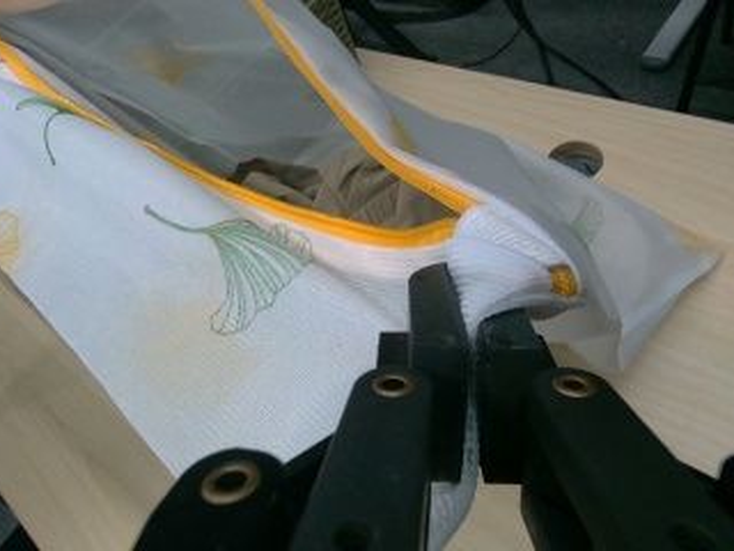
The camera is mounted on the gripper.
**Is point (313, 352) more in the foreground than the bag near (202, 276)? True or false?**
true

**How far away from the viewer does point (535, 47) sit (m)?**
Roughly 1.485 meters from the viewpoint.

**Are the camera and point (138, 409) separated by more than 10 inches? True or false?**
false

